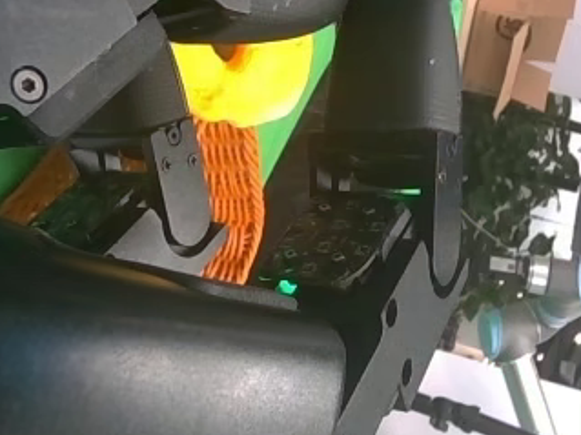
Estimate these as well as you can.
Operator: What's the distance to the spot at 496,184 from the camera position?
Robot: About 4.1 m.
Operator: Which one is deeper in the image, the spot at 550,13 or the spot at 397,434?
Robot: The spot at 550,13.
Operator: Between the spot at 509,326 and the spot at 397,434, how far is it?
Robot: About 0.3 m.
